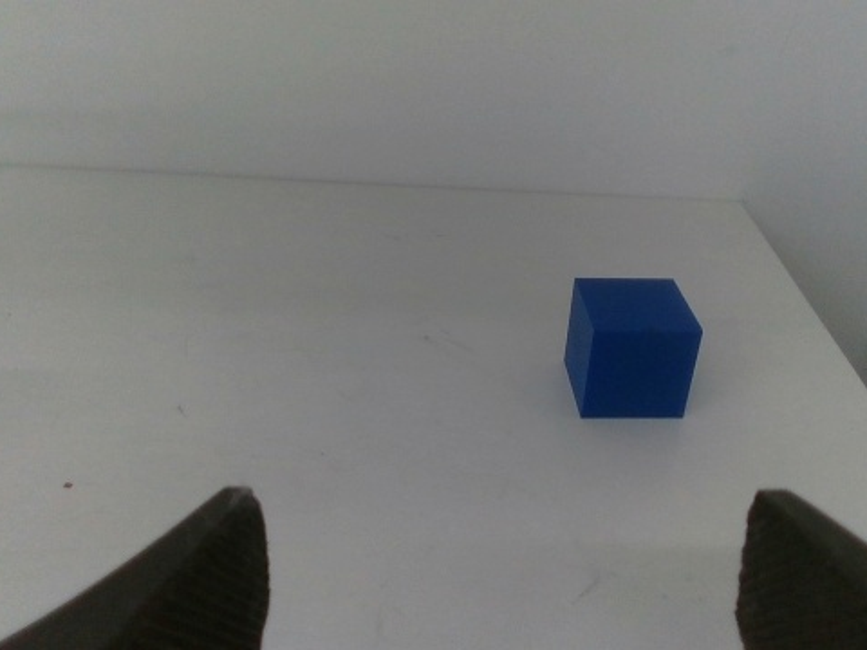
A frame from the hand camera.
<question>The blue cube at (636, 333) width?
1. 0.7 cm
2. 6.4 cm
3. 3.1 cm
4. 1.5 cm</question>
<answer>2</answer>
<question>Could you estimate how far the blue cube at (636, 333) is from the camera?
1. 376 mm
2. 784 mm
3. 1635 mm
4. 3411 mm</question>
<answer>1</answer>
